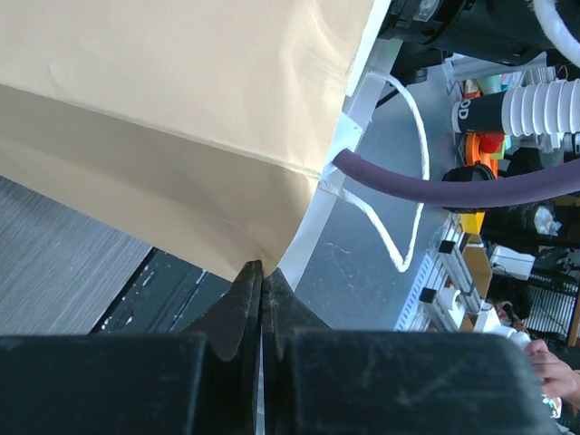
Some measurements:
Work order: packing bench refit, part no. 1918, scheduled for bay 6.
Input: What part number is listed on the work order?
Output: 1918
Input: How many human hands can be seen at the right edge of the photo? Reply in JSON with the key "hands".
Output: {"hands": 1}
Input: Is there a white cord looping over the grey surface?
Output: Yes, there is.
Input: What's the distance to the thin tan paper bag seen at (154, 91) from the camera position? Measure in cm. Round it.
Output: around 11cm
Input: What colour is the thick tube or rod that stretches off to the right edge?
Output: Purple
